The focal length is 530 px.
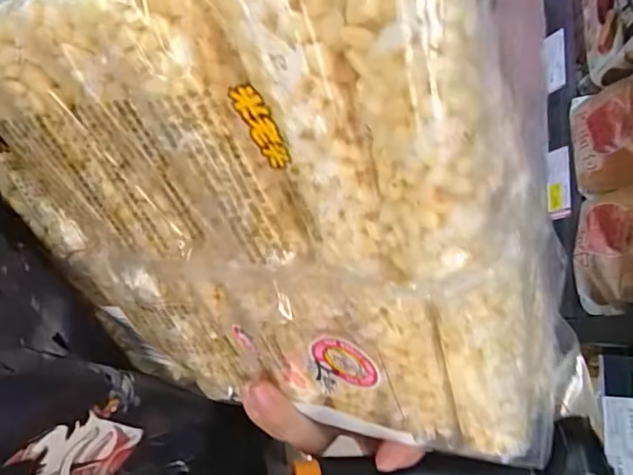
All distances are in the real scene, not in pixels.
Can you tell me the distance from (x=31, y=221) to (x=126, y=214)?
61mm

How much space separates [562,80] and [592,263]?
29.7 cm

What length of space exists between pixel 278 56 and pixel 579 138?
0.675 metres

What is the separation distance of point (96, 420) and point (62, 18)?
176mm

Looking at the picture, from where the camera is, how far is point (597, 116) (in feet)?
2.125

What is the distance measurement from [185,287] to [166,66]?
0.112 meters

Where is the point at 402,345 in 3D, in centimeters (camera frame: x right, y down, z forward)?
(3.1, 3.9, 19.6)

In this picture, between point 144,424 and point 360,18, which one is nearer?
point 360,18

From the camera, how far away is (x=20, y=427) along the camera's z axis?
21.3 centimetres

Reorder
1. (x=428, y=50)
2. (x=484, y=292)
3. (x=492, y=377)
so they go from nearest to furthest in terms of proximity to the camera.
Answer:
1. (x=428, y=50)
2. (x=484, y=292)
3. (x=492, y=377)

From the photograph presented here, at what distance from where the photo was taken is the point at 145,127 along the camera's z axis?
161 millimetres

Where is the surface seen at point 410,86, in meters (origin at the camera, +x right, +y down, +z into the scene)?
(0.021, -0.034, 0.119)

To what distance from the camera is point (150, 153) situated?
0.567 ft

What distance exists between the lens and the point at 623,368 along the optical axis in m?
0.582

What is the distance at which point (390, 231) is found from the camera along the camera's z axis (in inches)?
6.11

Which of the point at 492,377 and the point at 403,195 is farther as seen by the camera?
the point at 492,377

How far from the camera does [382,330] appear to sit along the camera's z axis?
192mm

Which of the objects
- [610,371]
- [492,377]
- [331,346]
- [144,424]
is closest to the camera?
[492,377]

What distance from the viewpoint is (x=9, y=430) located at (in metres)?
0.210

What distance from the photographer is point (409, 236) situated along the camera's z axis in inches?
5.90

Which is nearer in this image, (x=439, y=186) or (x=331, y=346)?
(x=439, y=186)

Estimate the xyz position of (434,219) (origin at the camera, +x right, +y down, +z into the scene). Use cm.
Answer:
(3.1, -0.5, 13.9)

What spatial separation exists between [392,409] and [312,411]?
0.048 meters
